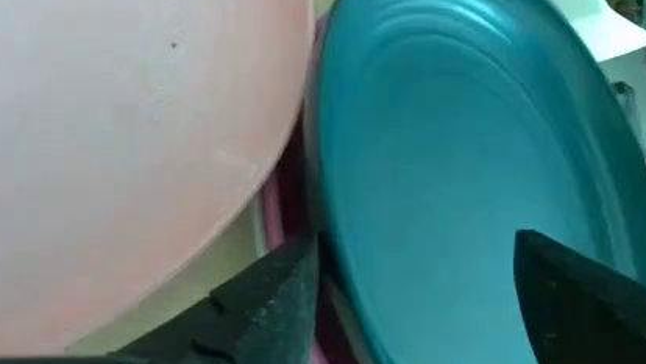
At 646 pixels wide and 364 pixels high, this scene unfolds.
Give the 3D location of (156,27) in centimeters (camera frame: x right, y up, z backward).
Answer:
(-4.9, 4.6, -15.4)

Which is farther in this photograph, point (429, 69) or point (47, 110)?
point (429, 69)

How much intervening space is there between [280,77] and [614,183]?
174 millimetres

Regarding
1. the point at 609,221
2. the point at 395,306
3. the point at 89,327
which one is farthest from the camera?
the point at 609,221

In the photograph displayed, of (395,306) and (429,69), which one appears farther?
(429,69)

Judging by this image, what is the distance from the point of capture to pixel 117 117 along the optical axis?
14.3 centimetres

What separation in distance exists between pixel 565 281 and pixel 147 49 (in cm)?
12.9

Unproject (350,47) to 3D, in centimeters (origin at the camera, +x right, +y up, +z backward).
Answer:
(0.9, 4.3, -16.2)

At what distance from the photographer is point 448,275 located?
0.17 meters

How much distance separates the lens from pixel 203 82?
14.7 cm

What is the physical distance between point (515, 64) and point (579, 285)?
168 millimetres

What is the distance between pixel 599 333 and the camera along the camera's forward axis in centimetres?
7.0

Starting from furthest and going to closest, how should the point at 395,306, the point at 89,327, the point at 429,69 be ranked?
the point at 429,69 > the point at 395,306 > the point at 89,327

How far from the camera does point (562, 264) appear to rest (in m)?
0.08

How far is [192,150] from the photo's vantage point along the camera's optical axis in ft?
0.45

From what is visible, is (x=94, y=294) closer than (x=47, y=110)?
Yes

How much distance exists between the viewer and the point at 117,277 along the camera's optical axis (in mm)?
112

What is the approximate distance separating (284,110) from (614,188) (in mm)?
174

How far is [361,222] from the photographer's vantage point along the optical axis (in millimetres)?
152

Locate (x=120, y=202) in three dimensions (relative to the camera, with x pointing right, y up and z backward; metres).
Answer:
(-0.050, -0.005, -0.131)

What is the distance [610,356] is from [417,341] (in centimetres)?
8.5

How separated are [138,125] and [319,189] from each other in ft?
0.19

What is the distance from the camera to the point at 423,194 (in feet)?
0.56
